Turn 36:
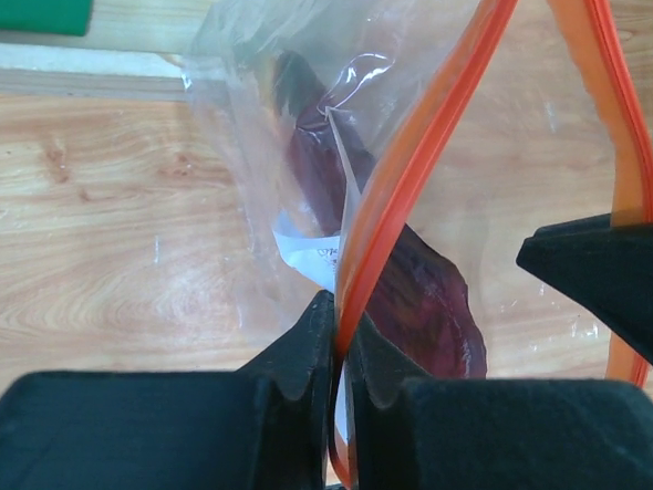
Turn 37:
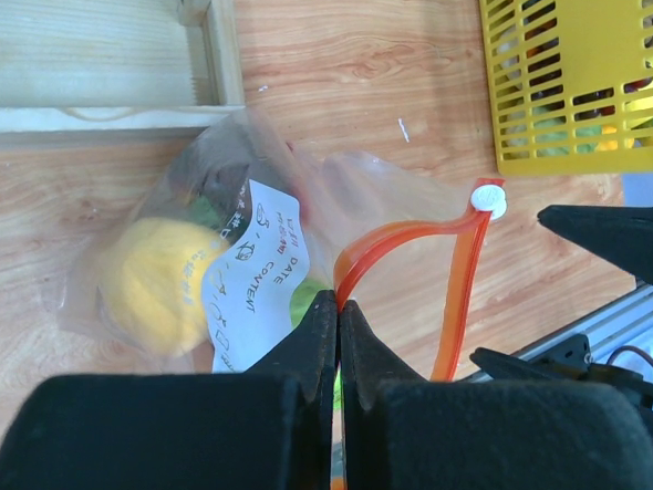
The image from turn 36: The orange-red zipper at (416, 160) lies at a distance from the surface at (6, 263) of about 34.0 cm.
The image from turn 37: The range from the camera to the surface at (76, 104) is 33.3 cm.
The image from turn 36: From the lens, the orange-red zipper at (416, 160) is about 11.7 cm away.
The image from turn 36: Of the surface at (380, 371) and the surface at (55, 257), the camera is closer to the surface at (380, 371).
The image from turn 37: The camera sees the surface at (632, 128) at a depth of 35.8 cm.
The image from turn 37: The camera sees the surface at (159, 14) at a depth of 35.8 cm.
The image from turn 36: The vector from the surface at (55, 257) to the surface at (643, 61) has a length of 52.2 cm.
